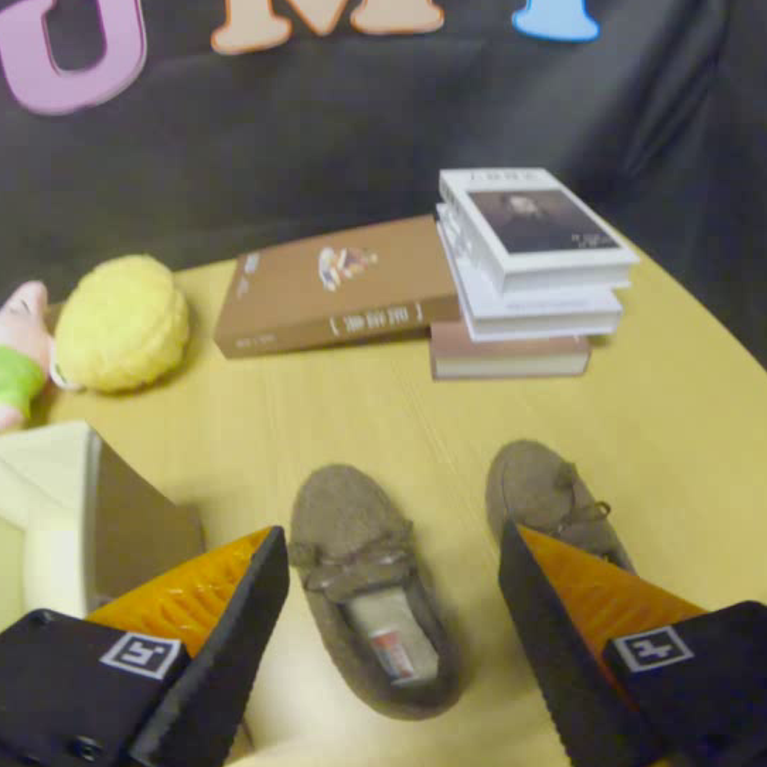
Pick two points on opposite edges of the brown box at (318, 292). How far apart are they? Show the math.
Actual size ≈ 26.3 cm
Opposite edges: (221, 311), (448, 267)
Size in the image = √((448 - 221)² + (311 - 267)²) = 231 px
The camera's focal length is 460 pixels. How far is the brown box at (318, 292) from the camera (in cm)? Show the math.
Depth = focal length × actual size / size in the image = 460 × 26.3 / 231 = 52.4 cm
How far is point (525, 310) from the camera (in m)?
0.44
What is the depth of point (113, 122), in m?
0.53
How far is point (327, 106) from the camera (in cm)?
62.5
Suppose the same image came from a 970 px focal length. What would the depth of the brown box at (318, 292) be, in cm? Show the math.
Depth = focal length × actual size / size in the image = 970 × 26.3 / 231 = 110.4 cm
